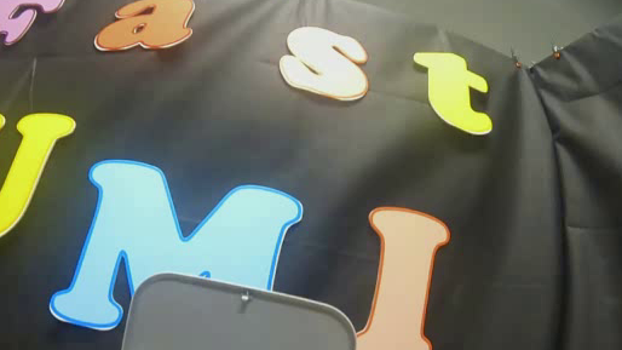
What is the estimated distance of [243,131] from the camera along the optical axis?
26.90 inches

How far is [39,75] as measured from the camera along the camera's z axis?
2.124 ft

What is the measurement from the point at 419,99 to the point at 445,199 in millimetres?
259

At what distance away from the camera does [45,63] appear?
26.12 inches

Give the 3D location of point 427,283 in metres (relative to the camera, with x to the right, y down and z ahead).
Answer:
(0.207, 0.199, 0.618)

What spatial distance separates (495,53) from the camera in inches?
38.24

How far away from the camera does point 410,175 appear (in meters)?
0.711

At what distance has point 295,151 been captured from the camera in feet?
2.237

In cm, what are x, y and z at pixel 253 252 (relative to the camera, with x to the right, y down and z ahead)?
(-8.7, 13.4, 57.2)

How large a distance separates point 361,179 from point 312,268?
0.201 metres

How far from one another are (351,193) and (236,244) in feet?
0.727

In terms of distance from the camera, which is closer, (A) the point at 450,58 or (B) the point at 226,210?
(B) the point at 226,210

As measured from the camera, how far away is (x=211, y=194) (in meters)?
0.612

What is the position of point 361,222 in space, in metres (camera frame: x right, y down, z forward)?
(0.085, 0.087, 0.644)

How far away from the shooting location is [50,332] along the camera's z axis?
442mm

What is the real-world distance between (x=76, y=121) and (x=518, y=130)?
0.943 m

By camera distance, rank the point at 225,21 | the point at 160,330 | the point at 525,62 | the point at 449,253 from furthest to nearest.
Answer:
the point at 525,62, the point at 225,21, the point at 449,253, the point at 160,330

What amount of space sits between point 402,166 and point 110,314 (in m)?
0.580

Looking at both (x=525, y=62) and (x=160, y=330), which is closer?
(x=160, y=330)

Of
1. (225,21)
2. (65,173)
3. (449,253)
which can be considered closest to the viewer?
(65,173)

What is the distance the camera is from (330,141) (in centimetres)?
70.8

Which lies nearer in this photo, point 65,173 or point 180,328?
point 180,328

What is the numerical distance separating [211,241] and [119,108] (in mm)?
351
